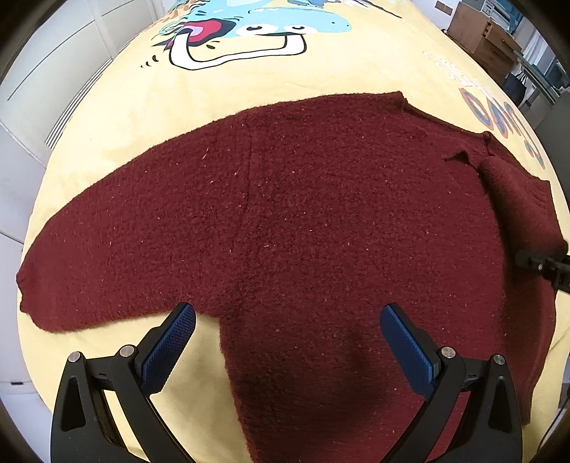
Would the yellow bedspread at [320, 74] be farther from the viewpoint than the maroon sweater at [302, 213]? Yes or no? Yes
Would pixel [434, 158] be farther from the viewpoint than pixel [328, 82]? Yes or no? No
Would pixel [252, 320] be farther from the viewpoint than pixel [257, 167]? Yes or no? No
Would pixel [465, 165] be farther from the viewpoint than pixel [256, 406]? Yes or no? Yes
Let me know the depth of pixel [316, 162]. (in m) 0.174 meters
